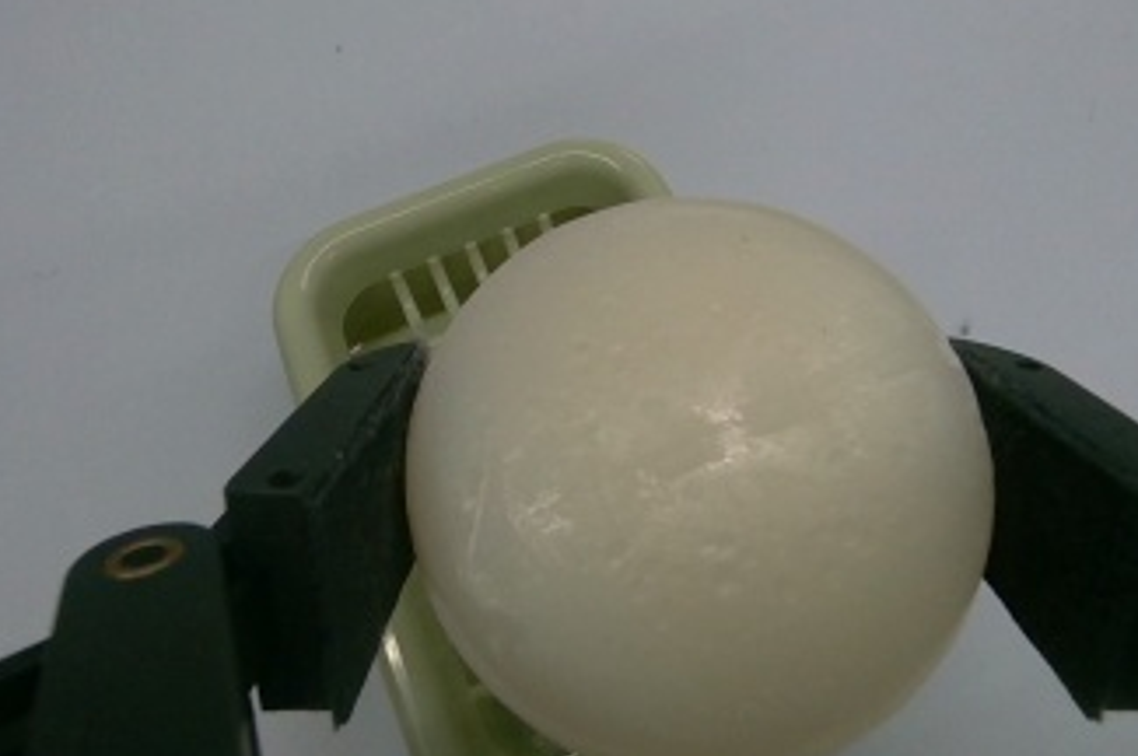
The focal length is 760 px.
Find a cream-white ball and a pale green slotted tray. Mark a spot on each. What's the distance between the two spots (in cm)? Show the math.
Cream-white ball: pixel (702, 491), depth ≈ 7.0 cm
Pale green slotted tray: pixel (383, 274), depth ≈ 16.3 cm
Difference across the image ≈ 6.3 cm
Depth difference = 16.3 - 7.0 = 9.3 cm
Distance = sqrt(difference across the image^2 + depth difference^2) = sqrt(6.3^2 + 9.3^2) = 11.2 cm
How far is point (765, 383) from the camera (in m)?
0.07
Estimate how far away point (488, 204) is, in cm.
16.3
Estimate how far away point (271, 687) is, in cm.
7.0
